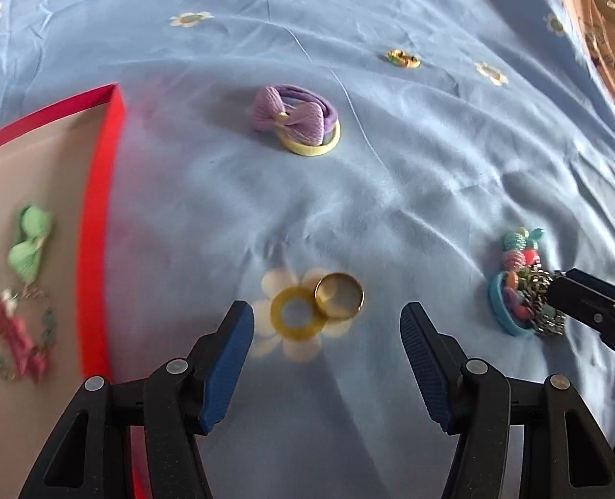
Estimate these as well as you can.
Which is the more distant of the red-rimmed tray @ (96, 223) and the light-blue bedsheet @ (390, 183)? light-blue bedsheet
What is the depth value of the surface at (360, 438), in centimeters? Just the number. 10.5
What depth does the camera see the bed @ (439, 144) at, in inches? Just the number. 7.0
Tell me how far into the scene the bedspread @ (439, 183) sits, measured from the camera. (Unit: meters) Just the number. 0.168
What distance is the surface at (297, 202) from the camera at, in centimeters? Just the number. 15.7
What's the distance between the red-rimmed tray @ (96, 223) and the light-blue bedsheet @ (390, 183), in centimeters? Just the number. 16.2
